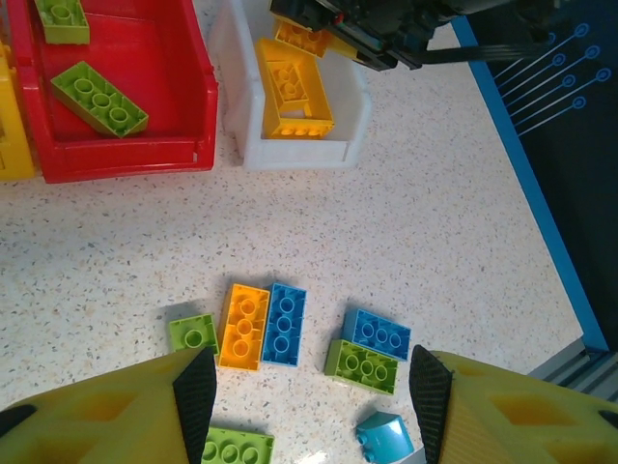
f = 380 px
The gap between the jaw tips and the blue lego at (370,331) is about 26.6 centimeters.
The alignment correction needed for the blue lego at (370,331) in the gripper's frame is 5.2 centimeters right and 16.7 centimeters down.
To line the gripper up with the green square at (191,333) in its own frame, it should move 9.1 centimeters left and 12.1 centimeters down.
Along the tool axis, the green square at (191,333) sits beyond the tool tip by 14.5 centimeters.
